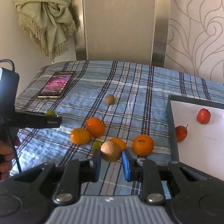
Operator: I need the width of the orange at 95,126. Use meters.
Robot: 0.040 m.
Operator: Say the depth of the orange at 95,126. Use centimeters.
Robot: 28.7 cm.
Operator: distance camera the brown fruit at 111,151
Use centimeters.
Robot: 13.2 cm.
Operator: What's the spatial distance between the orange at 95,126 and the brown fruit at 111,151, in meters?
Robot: 0.157 m.
